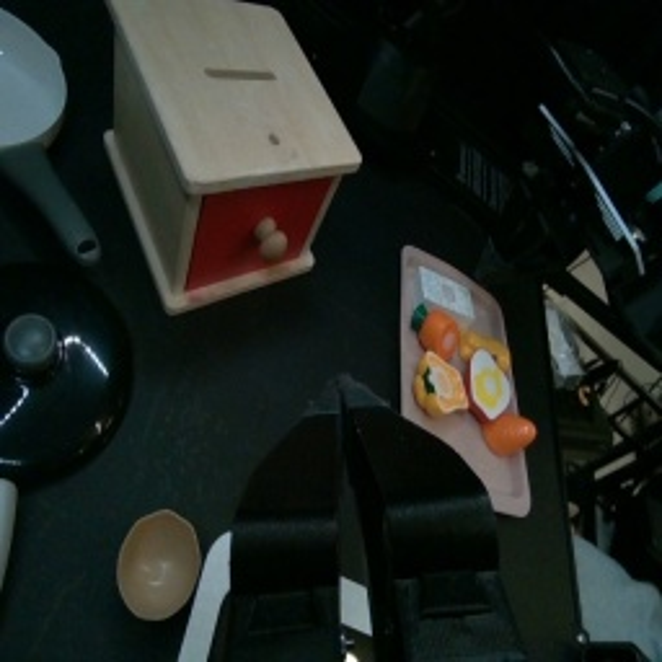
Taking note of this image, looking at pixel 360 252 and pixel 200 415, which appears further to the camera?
pixel 360 252

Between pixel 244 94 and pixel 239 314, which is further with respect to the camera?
pixel 239 314

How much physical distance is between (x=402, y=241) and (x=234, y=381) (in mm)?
250

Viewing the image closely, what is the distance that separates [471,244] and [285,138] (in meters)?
0.34

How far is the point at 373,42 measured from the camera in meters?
0.51

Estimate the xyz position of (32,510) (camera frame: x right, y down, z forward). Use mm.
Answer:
(-165, 73, 221)

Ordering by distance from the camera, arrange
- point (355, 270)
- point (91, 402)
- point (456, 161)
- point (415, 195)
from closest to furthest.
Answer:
point (91, 402), point (355, 270), point (415, 195), point (456, 161)

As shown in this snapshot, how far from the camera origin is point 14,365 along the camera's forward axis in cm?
22.1

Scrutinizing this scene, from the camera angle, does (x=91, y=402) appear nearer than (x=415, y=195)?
Yes

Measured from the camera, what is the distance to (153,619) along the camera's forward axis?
203 mm

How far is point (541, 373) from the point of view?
1.613 ft

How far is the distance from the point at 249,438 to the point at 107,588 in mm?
108

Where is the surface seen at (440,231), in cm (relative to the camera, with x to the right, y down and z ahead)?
(13.8, -9.8, 51.4)

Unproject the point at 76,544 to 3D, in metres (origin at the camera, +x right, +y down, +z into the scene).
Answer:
(-0.143, 0.088, 0.223)

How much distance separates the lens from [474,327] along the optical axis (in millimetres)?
463

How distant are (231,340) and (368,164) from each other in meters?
0.28

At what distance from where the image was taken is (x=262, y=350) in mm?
327

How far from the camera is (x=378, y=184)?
19.50 inches

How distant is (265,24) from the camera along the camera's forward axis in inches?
12.86

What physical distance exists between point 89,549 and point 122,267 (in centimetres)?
15.1

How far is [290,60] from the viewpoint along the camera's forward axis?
1.056 ft

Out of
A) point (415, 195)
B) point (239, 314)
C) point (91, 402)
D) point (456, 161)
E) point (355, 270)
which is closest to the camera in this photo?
point (91, 402)

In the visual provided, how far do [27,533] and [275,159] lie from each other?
0.22 metres
